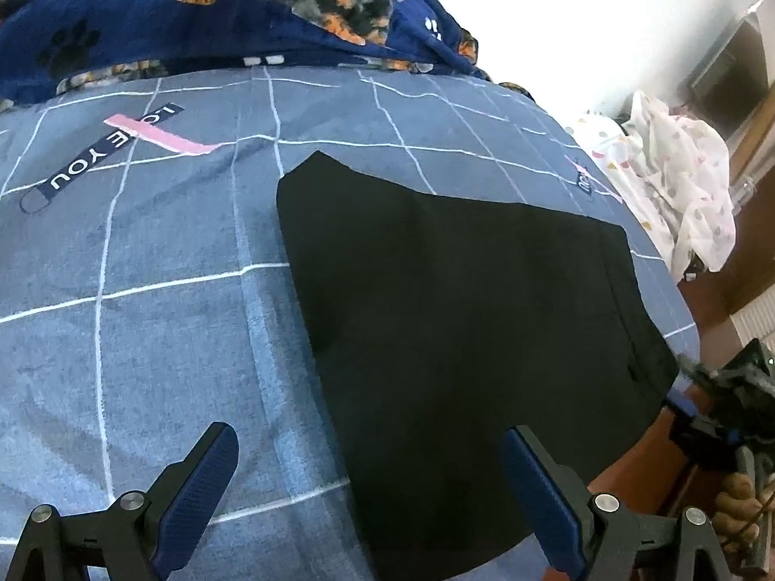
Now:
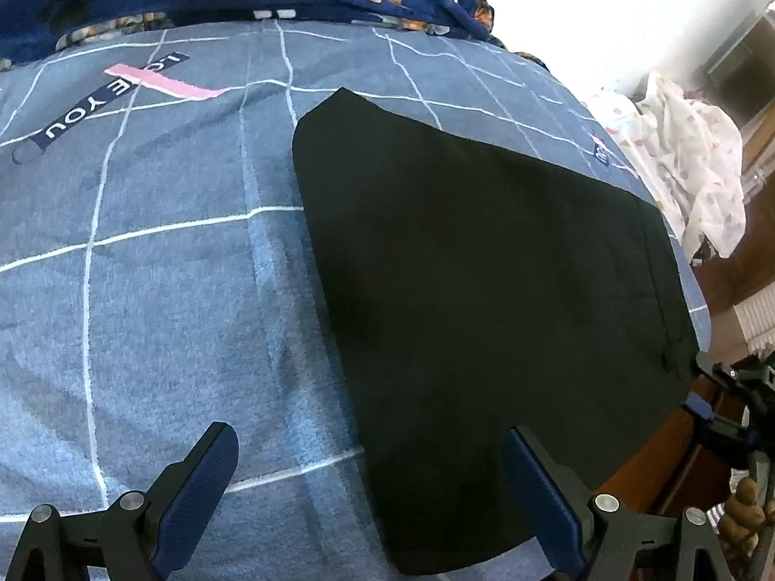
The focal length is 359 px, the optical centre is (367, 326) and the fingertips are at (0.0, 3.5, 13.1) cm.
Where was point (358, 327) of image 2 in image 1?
[340, 374]
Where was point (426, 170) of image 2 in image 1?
[398, 224]
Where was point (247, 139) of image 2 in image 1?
[238, 196]
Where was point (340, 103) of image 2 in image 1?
[316, 167]
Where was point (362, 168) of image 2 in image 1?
[344, 224]
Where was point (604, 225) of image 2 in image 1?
[571, 253]
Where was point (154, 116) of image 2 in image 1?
[152, 171]
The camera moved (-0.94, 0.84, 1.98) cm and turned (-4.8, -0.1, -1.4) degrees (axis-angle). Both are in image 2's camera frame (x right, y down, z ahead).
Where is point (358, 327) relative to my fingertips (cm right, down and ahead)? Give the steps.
Match in image 1: (340, 374)
Lens distortion: small
Corrected for the turn = (340, 374) rotated by (4.8, 0.1, 1.4) degrees = (340, 343)
Shift in x = 340 − 358 = -18 px
Pixels from centre = 340 − 367 = -27 px
Depth = (focal length × move right − pixels from centre × move ahead) / shift = (359 × (-0.94) − (-27) × 1.98) / (-18) = (-337.46 − (-53.46)) / (-18) = -284 / (-18) = 15.8 cm
Right of the camera = (x − centre x) × depth / focal length = (358 − 367) × 15.8 / 359 = -0.4 cm
Down from the camera = (y − centre y) × depth / focal length = (327 − 326) × 15.8 / 359 = 0.0 cm
Offset = (right, down, depth) − fingertips = (-0.4, 0.0, 15.8) − (0.0, 3.5, 13.1) = (-0.4, -3.5, 2.7) cm
Would the fingertips close on that exact spot? no
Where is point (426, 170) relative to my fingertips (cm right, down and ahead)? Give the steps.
Match in image 1: (398, 224)
Lens distortion: too large to triangulate
Estimated depth ≈ 20.3 cm
Right of the camera ≈ 3.6 cm
Down from the camera ≈ -9.6 cm
Offset = (right, down, depth) − fingertips = (3.6, -9.6, 20.3) − (0.0, 3.5, 13.1) = (3.6, -13.1, 7.2) cm
Would the fingertips close on that exact spot? no
